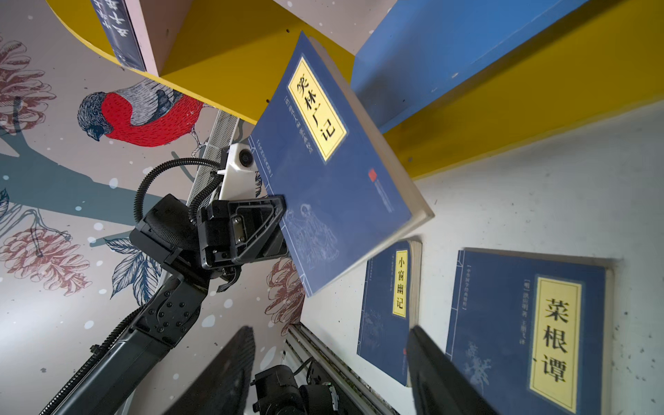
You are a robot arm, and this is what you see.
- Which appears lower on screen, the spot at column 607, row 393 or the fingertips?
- the spot at column 607, row 393
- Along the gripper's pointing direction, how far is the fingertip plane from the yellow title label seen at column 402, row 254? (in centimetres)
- 23.8 centimetres
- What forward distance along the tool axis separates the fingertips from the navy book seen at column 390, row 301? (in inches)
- 8.1 inches
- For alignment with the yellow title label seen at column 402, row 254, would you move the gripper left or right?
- right
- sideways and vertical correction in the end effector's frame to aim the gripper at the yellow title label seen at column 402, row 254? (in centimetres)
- right by 11.8 centimetres, down by 14.9 centimetres
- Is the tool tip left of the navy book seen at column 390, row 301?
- yep
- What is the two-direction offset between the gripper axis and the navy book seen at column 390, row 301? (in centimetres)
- right by 9.9 centimetres, down by 21.2 centimetres
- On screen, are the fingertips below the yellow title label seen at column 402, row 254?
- yep
